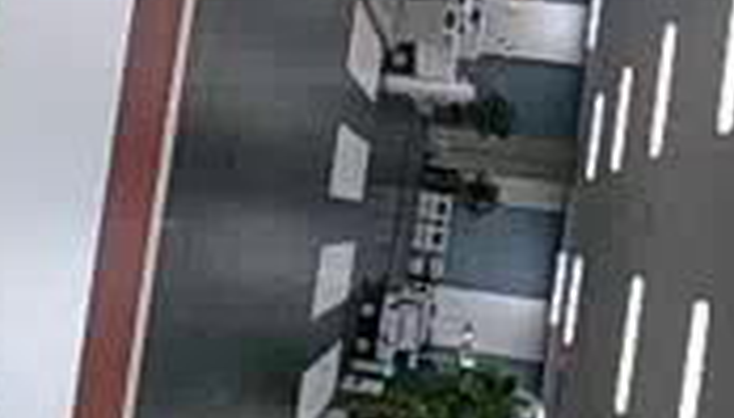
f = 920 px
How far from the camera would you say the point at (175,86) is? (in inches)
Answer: The camera is 126.2 in from the point at (175,86).
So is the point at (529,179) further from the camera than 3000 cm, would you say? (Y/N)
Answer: N
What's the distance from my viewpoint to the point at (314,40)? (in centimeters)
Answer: The camera is 556.7 cm from the point at (314,40).
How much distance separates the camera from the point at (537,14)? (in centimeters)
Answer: The depth is 1306.3 cm.
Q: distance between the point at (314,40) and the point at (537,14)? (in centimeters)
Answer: Straight line: 817.6 cm.
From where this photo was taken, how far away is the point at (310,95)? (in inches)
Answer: It's roughly 224.5 in from the lens.
